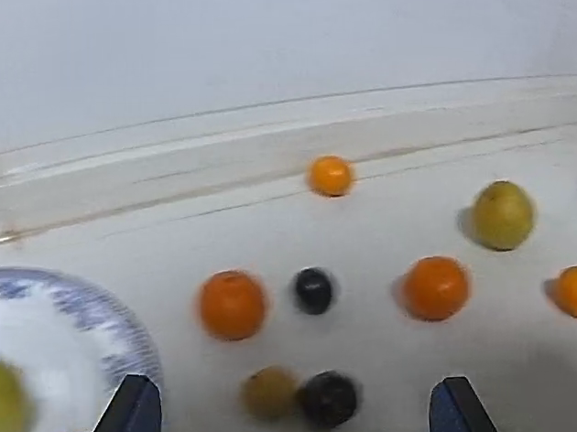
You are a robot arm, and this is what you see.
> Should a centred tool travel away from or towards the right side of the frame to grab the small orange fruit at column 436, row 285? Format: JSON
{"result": "towards"}
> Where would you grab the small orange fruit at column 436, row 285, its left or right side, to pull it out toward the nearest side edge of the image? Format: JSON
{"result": "right"}
